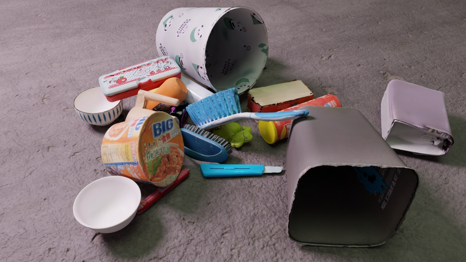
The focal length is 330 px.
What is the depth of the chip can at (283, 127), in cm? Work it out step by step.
Edges: (260, 134), (338, 99)
Real size across the line of sight ≈ 21.5 cm
Size in pixels = √((338 − 260)² + (134 − 99)²) = 85 px
Depth = focal length × real size / size in pixels = 330 × 21.5 / 85 = 83.5 cm
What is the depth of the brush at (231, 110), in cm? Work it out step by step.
Edges: (194, 123), (308, 110)
Real size across the line of sight ≈ 25.3 cm
Size in pixels = √((308 − 194)² + (123 − 110)²) = 115 px
Depth = focal length × real size / size in pixels = 330 × 25.3 / 115 = 72.6 cm
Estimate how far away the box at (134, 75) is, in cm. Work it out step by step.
Edges: (102, 91), (178, 65)
Real size across the line of sight ≈ 20.5 cm
Size in pixels = √((178 − 102)² + (91 − 65)²) = 80 px
Depth = focal length × real size / size in pixels = 330 × 20.5 / 80 = 84.6 cm
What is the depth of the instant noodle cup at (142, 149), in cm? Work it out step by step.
Edges: (100, 149), (184, 149)
Real size across the line of sight ≈ 17.2 cm
Size in pixels = 184 − 100 = 84 px
Depth = focal length × real size / size in pixels = 330 × 17.2 / 84 = 67.6 cm
